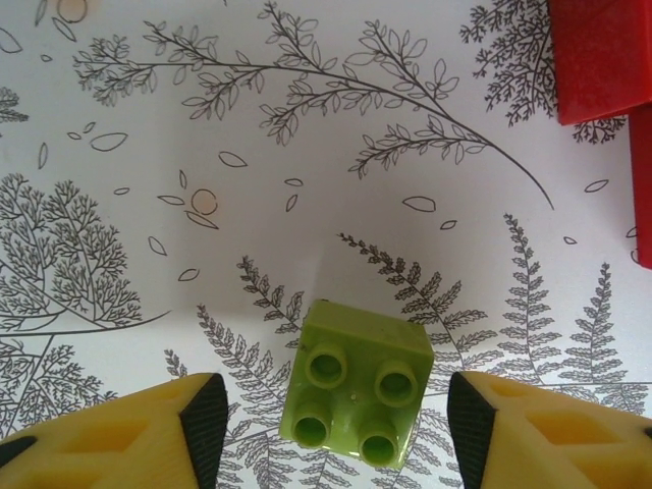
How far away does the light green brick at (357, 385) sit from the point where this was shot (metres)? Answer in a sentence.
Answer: Relative to the camera, the light green brick at (357, 385) sits at a depth of 0.092 m.
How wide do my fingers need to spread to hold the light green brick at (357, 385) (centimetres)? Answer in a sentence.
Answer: To fit around the light green brick at (357, 385), the fingers should spread 3.1 cm.
